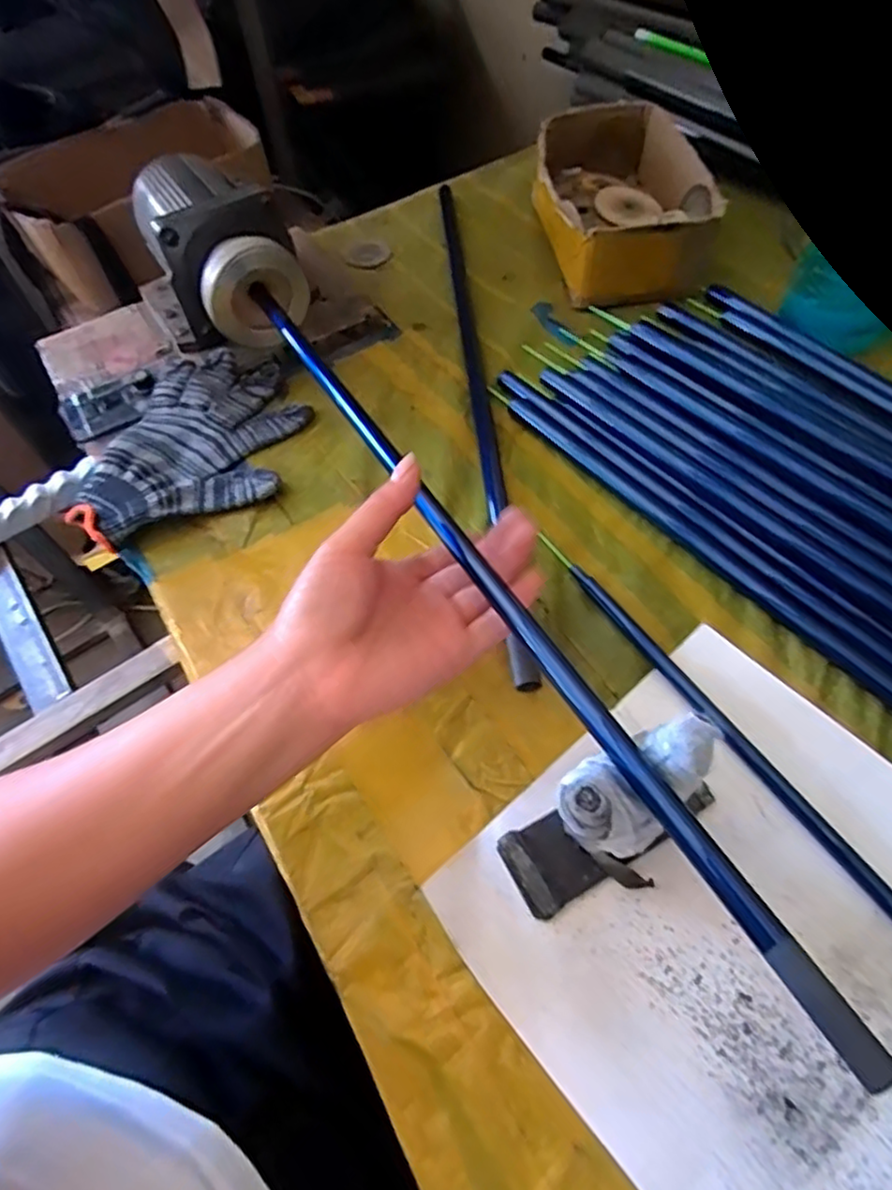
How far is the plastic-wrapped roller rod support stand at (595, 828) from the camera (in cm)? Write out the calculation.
Endpoints: (497, 851), (721, 738)
Actual size ≈ 11.0 cm
Size in the image = √((721 − 497)² + (851 − 738)²) = 251 px
Focal length ≈ 650 px
Depth = focal length × actual size ÷ size in the image = 650 × 11.0 ÷ 251 = 28.5 cm
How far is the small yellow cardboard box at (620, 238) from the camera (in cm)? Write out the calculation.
Endpoints: (629, 102), (629, 305)
Actual size ≈ 17.7 cm
Size in the image = 305 − 102 = 203 px
Depth = focal length × actual size ÷ size in the image = 650 × 17.7 ÷ 203 = 56.7 cm
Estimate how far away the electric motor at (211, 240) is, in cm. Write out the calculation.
Endpoints: (180, 154), (272, 350)
Actual size ≈ 17.2 cm
Size in the image = √((272 − 180)² + (350 − 154)²) = 217 px
Depth = focal length × actual size ÷ size in the image = 650 × 17.2 ÷ 217 = 51.5 cm
